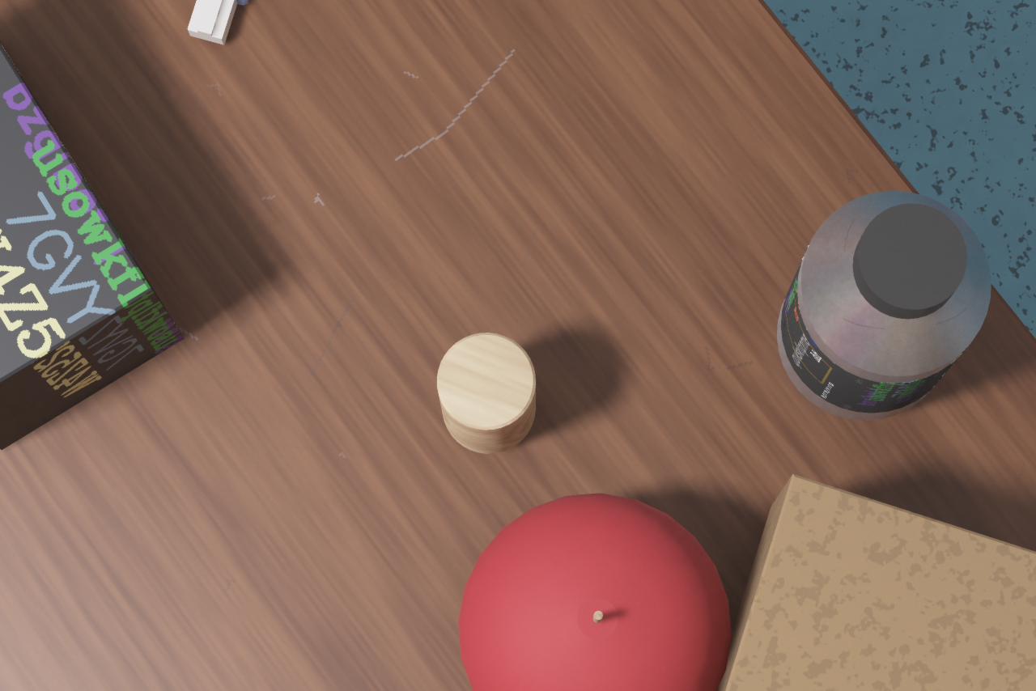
Tell me how far into the scene the bottle at [882, 304] sits, measured from the camera. Report lengths in mm.
=> 735 millimetres
Depth of the cylinder at [487, 392] from the viewer in mm?
=> 791 millimetres
From this vantage point, how far off is the point at [431, 22] in mm?
=> 864 millimetres
How far away does the point at [833, 582] sit from the point where this was shot in mm?
=> 756 millimetres
The point at [591, 494] is how far from the camera in mm?
=> 789 millimetres
